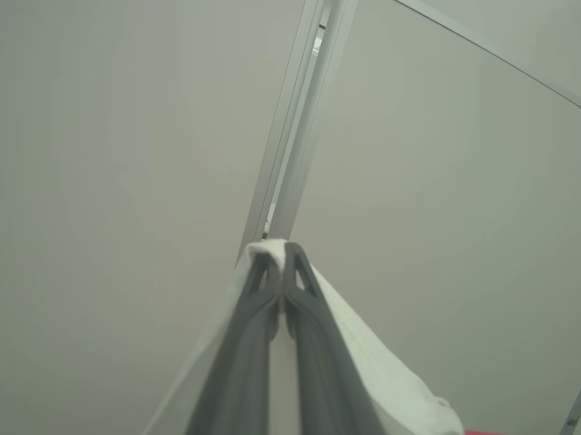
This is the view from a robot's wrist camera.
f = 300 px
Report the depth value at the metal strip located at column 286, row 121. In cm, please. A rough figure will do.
44cm
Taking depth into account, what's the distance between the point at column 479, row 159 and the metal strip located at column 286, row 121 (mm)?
381mm
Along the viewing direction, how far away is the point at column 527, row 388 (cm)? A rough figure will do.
74cm
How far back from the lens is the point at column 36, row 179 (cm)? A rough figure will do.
36cm
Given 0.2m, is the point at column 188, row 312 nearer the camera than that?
nope
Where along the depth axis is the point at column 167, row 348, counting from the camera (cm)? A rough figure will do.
45cm
